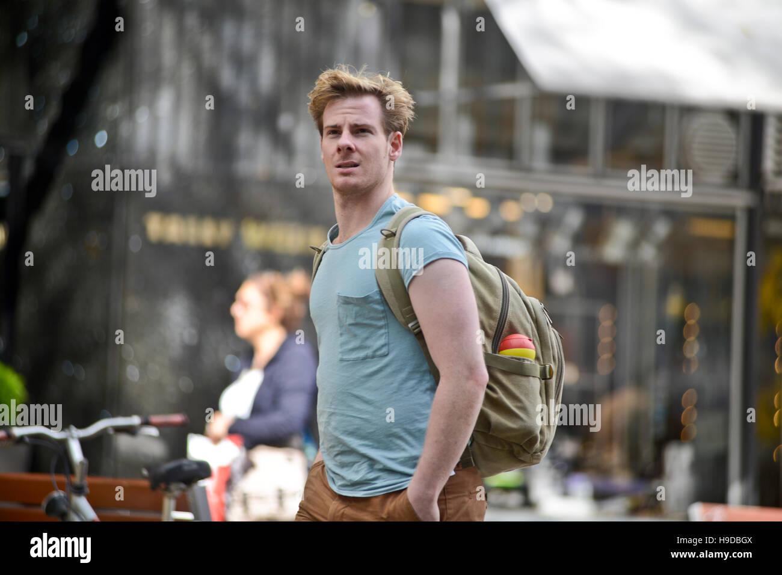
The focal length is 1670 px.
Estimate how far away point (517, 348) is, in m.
4.676
